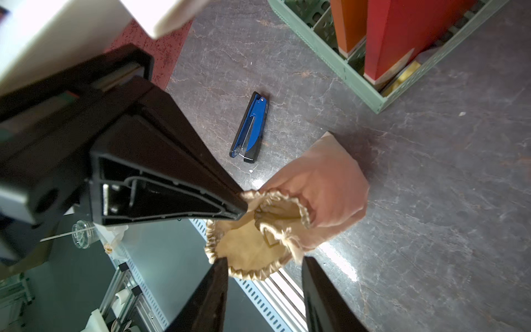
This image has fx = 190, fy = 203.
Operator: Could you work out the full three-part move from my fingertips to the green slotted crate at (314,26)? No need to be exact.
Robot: Right by 8cm, then up by 14cm, then forward by 30cm.
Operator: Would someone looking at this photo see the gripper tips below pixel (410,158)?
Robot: Yes.
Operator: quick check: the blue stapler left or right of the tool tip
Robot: Left.
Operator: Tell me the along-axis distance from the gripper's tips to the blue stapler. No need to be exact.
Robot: 36cm.
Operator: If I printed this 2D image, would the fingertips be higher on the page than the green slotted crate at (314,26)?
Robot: No.
